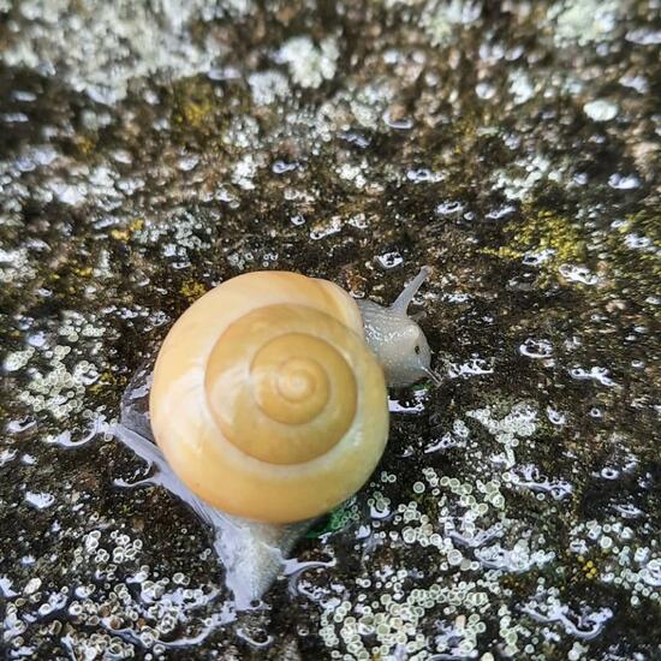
Grasp planning: width of the yellow spiral shell @ (269, 397) (cm)? Just the number.
2.0
